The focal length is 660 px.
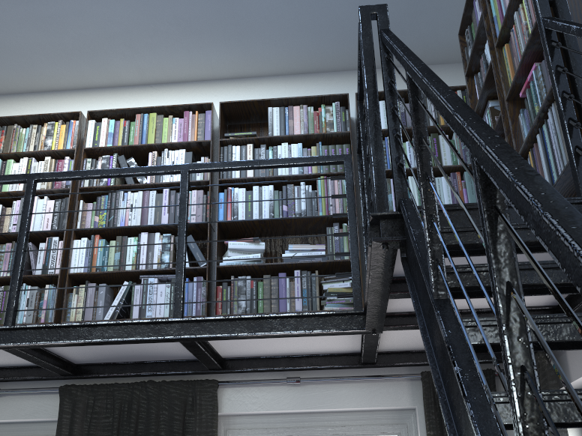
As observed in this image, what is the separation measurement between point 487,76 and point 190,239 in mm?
1949

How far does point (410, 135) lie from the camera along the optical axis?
427 centimetres

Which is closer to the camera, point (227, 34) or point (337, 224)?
point (337, 224)

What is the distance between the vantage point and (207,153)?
174 inches

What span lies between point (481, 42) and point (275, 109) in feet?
4.80

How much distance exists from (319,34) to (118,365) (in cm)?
245

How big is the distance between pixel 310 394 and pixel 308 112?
5.79 ft

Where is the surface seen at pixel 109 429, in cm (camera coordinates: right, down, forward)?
(-103, 120, 382)

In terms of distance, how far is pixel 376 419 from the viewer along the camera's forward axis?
393cm

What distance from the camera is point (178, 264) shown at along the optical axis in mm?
3264

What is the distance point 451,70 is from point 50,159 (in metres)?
2.81

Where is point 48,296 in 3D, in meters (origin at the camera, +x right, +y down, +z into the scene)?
(-1.45, 0.47, 3.98)

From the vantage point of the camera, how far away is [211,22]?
4214 mm

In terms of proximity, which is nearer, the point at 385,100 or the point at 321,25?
the point at 385,100

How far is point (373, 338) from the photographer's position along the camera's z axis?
3.25 meters

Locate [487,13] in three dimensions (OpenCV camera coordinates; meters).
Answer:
(0.95, -0.99, 3.16)

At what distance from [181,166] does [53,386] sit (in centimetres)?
164

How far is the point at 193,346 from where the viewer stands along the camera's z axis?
10.9 ft

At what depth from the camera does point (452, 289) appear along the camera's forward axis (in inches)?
66.8

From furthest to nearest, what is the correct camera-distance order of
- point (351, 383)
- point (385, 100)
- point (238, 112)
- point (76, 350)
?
point (238, 112)
point (351, 383)
point (76, 350)
point (385, 100)

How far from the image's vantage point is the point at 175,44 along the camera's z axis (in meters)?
4.41

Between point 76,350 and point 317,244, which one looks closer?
point 76,350

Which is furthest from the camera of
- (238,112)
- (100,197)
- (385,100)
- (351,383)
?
(238,112)
